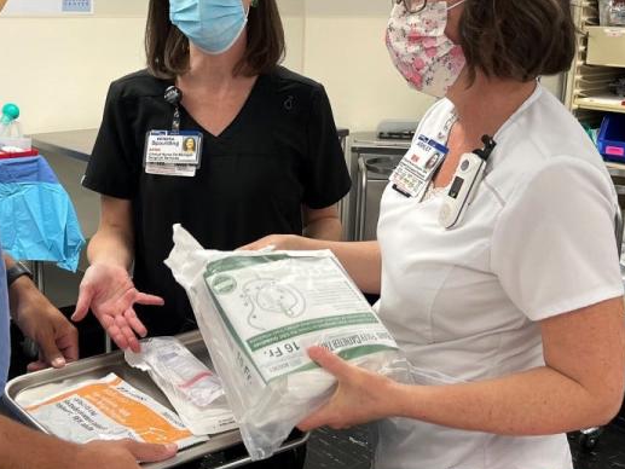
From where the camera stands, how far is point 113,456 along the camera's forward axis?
992 millimetres

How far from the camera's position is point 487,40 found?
113 centimetres

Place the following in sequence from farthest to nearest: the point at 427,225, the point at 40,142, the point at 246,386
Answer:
the point at 40,142
the point at 427,225
the point at 246,386

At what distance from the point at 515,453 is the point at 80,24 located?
314 centimetres

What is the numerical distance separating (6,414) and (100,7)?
3.02 metres

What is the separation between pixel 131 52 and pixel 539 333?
10.5 ft

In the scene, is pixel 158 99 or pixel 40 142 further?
pixel 40 142

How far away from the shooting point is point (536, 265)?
3.48 feet

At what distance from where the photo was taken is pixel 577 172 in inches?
42.3

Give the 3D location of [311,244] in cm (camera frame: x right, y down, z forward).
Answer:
(0, 2, 152)

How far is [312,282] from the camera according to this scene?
3.58 ft

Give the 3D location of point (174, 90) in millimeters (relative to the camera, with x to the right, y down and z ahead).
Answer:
(-279, -292, 1718)

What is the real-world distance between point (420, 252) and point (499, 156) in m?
0.17

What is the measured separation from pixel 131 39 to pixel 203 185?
2547mm

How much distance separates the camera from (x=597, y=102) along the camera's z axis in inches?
141

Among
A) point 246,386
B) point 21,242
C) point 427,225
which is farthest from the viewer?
point 21,242

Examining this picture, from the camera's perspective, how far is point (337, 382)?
3.33 ft

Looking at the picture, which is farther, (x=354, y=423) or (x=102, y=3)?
(x=102, y=3)

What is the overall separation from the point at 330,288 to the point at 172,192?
2.18ft

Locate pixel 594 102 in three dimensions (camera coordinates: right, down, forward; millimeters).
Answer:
(1143, -542, 3584)

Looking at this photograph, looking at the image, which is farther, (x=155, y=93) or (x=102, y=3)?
(x=102, y=3)

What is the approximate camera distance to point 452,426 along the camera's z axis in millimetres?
1084

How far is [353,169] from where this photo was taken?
4097 millimetres
